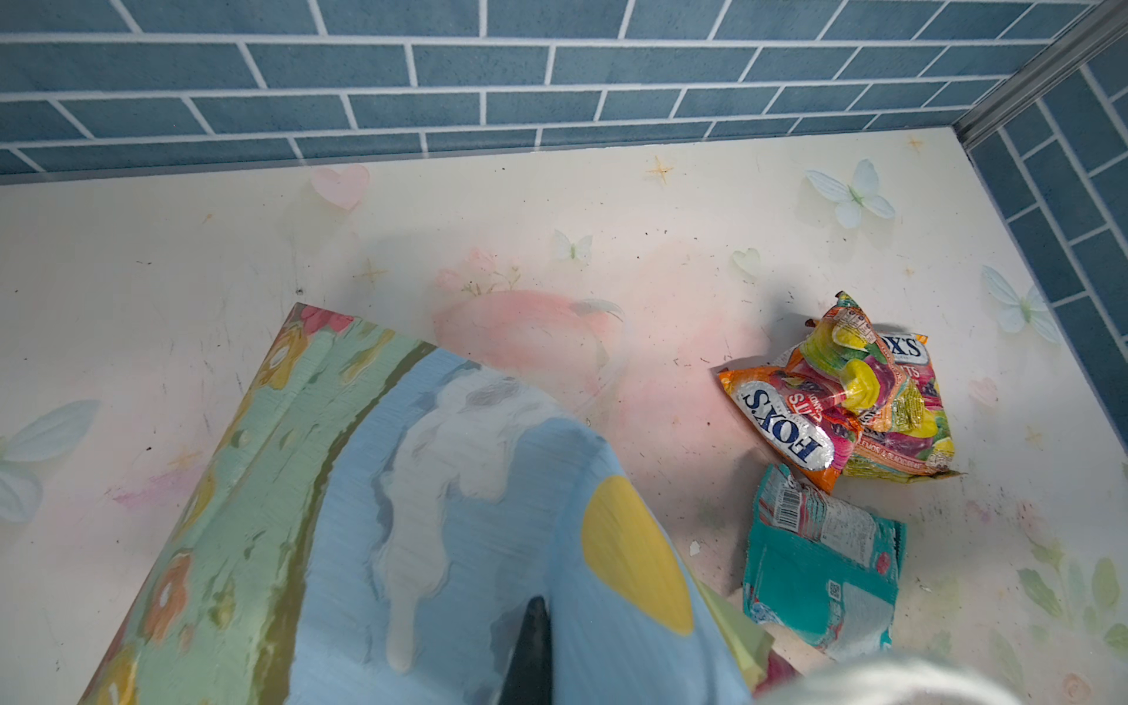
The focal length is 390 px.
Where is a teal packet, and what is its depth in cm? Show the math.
Location: (824, 551)
Edges: (750, 534), (895, 602)
Apparent span = √((895 - 750)² + (602 - 534)²) = 160 px
Physical span ≈ 13.7 cm
Depth = focal length · physical span / apparent span = 390 · 13.7 / 160 = 33.4 cm
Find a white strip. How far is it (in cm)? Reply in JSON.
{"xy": [185, 101], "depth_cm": 33.4}
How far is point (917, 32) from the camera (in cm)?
42.6
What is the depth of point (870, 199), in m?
0.49
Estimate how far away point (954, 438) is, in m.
0.42
